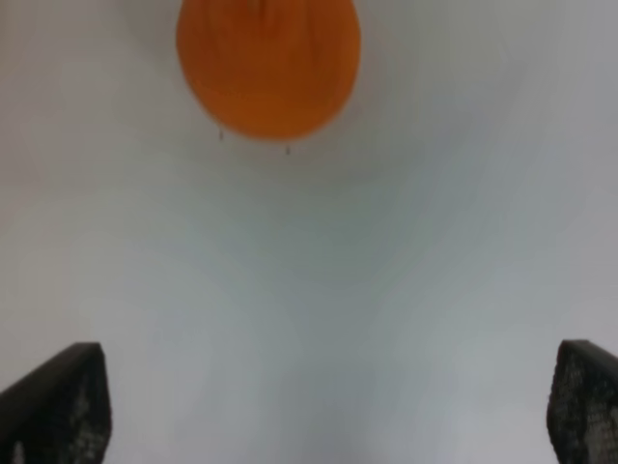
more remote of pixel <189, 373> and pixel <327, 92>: Pixel <189, 373>.
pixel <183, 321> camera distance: 326mm.
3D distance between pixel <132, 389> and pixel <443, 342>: 176mm.
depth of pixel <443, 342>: 316mm.
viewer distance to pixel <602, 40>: 293mm.
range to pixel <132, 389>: 333mm.
